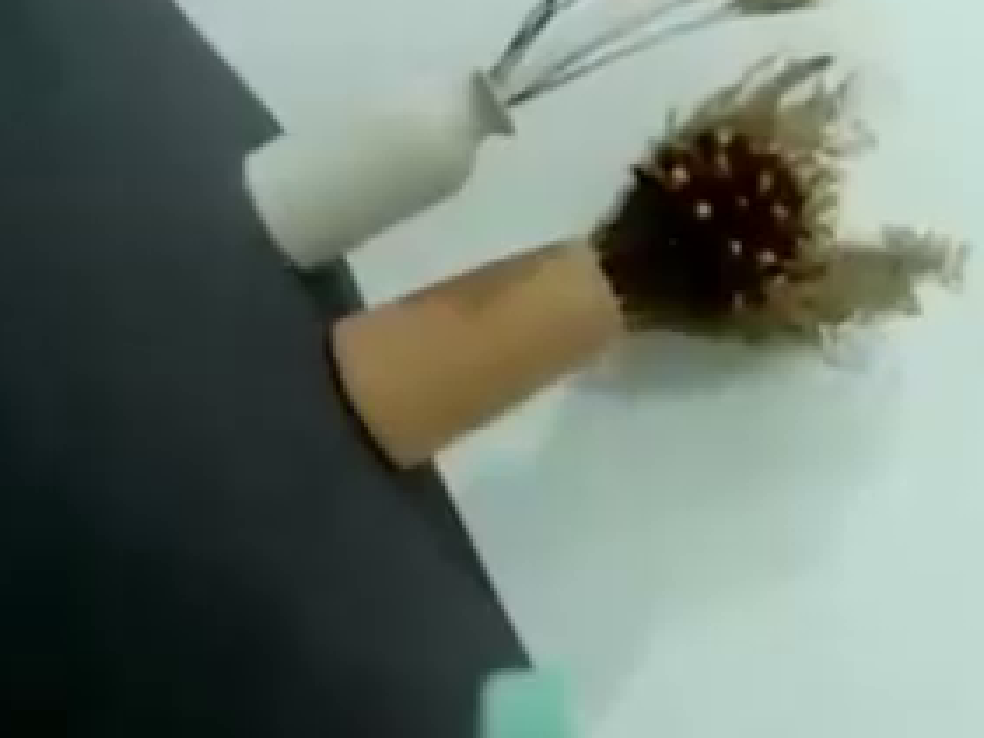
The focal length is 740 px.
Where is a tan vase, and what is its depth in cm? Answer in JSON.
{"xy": [432, 362], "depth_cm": 35.4}
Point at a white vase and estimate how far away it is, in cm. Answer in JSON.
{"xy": [341, 183], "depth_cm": 34.4}
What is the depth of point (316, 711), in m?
0.178
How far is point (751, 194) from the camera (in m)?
0.332
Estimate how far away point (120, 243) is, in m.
0.182
